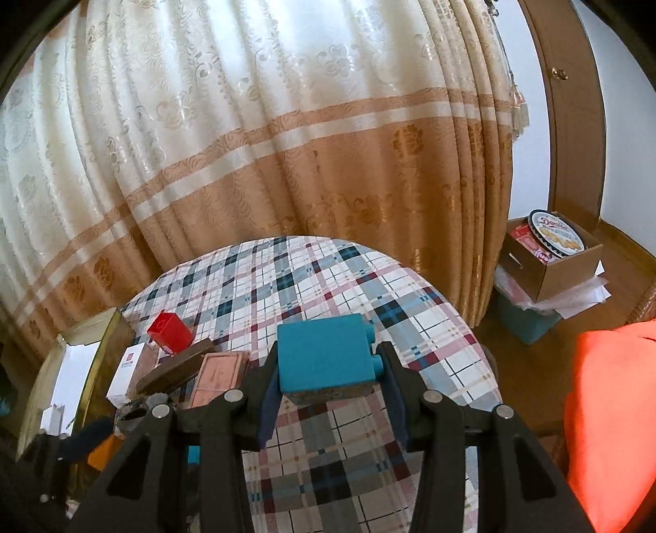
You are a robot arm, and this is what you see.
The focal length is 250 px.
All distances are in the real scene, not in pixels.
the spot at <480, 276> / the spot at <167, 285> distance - 76.6cm.
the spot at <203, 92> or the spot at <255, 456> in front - The spot at <255, 456>.
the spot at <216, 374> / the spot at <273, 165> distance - 37.9cm.
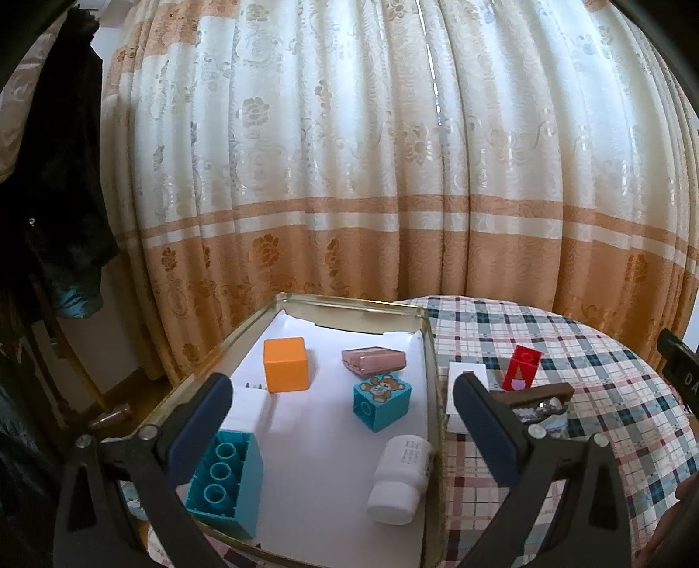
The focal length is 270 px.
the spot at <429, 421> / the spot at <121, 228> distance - 111.3cm.
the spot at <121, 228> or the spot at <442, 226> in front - The spot at <442, 226>.
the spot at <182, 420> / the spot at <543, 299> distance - 53.4cm.
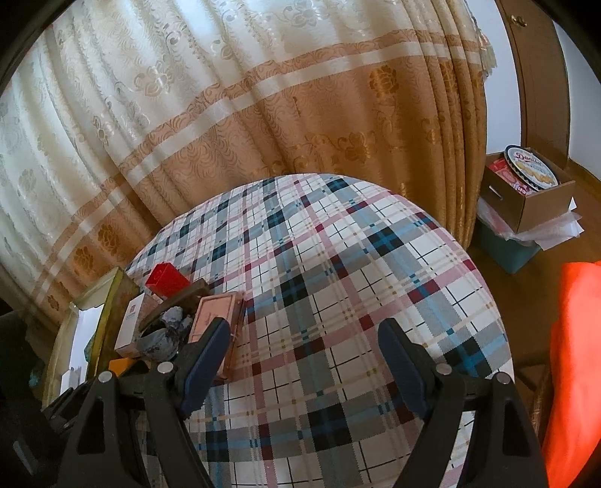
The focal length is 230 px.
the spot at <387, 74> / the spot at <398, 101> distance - 7.7cm.
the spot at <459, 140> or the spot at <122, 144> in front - The spot at <122, 144>.
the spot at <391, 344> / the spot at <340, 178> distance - 21.8cm.
